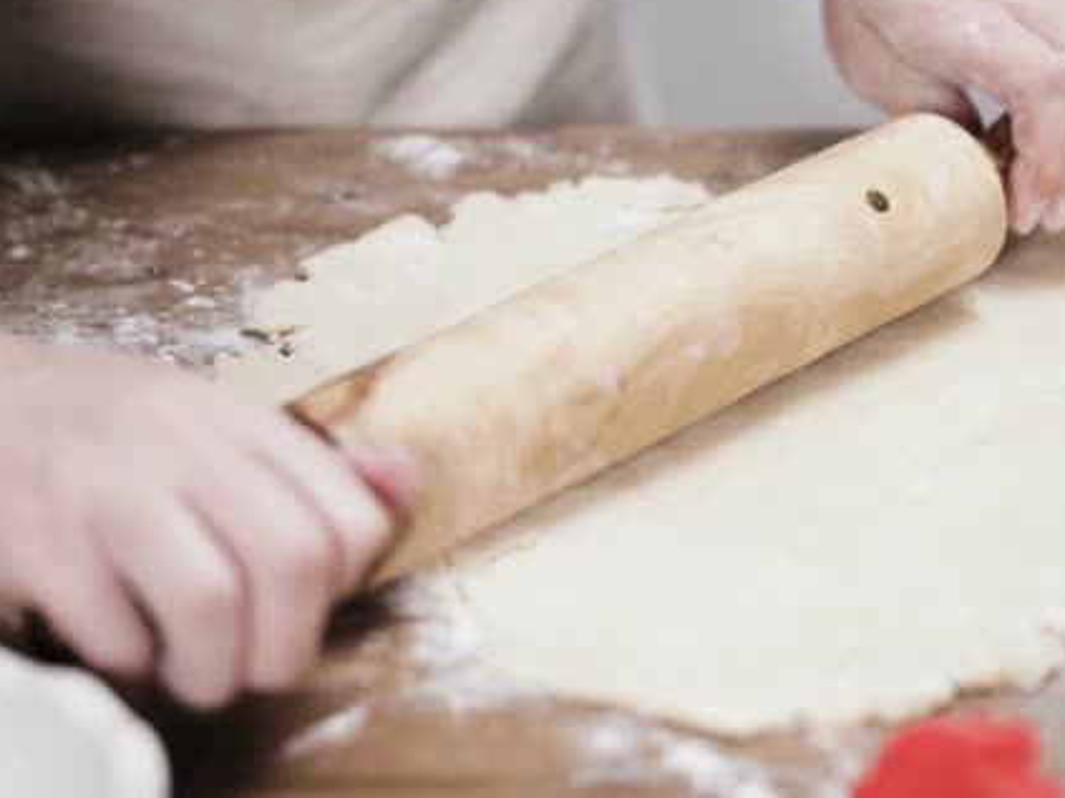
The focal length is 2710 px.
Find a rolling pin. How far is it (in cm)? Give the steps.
Pixel: (668, 328)
Opposite edges: (341, 444), (1005, 162)
Size in the image = sqrt((1005 - 341)^2 + (444 - 162)^2) = 721 px
Real size ≈ 26.2 cm
Distance from the camera = focal length * real size / size in the image = 2710 * 26.2 / 721 = 98.5 cm
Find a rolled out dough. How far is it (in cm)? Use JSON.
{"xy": [832, 474], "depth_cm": 98.4}
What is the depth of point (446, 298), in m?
1.11
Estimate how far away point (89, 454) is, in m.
0.80
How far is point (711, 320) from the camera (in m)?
0.98
